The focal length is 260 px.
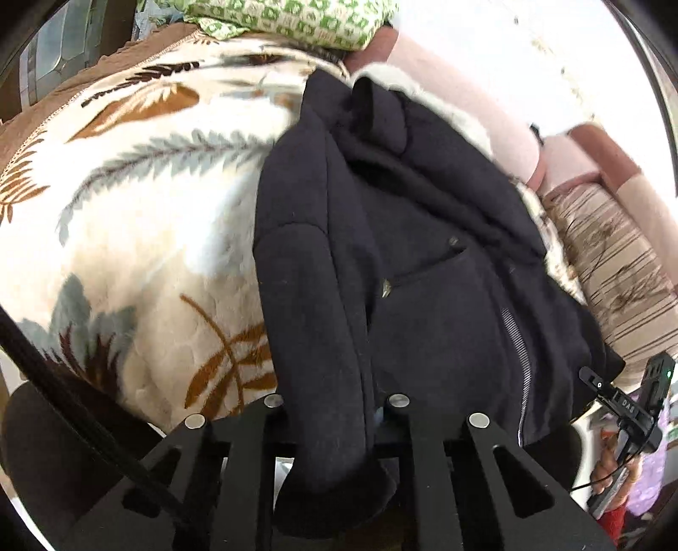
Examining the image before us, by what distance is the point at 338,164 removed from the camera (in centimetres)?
17.5

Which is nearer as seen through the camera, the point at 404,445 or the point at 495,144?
the point at 404,445

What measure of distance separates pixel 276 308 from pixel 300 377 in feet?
0.09

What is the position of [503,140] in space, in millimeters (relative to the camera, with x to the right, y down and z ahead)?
(537, -462, 623)

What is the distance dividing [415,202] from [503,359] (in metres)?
0.17

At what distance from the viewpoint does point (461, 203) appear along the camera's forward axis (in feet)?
0.83

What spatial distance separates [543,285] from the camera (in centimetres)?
30.3

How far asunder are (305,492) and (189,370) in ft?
0.33

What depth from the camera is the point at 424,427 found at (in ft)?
0.22

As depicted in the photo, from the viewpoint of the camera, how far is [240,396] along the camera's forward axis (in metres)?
0.13

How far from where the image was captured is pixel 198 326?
139mm

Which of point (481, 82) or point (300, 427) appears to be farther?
point (481, 82)

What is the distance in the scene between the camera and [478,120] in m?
0.59

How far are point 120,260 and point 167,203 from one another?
0.06 m

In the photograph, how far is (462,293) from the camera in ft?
0.62

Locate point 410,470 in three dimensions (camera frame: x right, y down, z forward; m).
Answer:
(0.019, 0.048, 0.053)

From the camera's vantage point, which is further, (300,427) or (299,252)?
(299,252)
